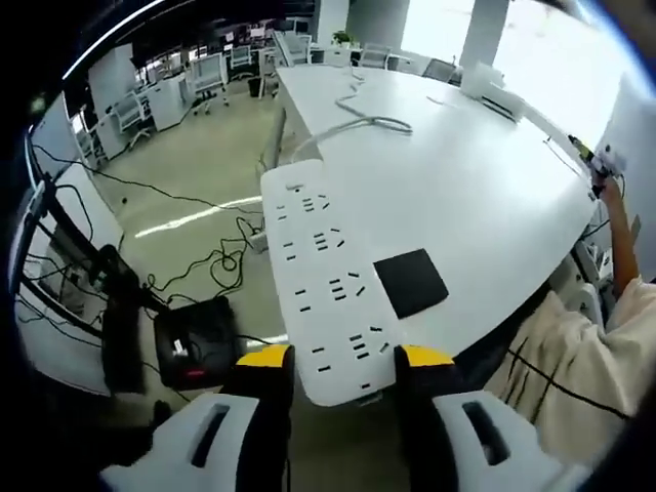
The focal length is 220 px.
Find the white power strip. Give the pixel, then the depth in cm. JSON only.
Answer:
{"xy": [323, 282], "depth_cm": 15.1}

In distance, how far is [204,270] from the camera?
943mm

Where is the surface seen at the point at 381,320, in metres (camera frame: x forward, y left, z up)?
(0.136, -0.027, -0.049)

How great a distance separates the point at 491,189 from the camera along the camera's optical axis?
268 mm

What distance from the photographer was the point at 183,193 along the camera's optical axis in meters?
1.26

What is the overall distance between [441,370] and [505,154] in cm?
55.8

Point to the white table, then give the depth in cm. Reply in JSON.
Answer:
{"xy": [483, 194], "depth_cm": 25.5}

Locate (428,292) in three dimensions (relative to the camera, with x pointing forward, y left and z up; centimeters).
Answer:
(16.4, -7.2, -3.7)

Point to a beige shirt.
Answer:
(574,359)

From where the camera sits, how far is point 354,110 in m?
0.36

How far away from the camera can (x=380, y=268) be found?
0.568 ft

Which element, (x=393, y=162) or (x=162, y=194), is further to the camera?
(x=162, y=194)

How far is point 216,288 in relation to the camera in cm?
89.8

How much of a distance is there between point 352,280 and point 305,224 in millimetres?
62

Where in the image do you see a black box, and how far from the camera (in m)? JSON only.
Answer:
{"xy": [195, 343], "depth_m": 0.677}

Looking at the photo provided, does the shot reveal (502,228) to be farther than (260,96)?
No

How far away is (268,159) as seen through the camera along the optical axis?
1.03 m

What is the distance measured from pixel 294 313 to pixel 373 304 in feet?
0.18

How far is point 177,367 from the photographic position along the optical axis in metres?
0.60

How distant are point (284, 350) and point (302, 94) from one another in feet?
1.81

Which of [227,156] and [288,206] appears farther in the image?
[227,156]
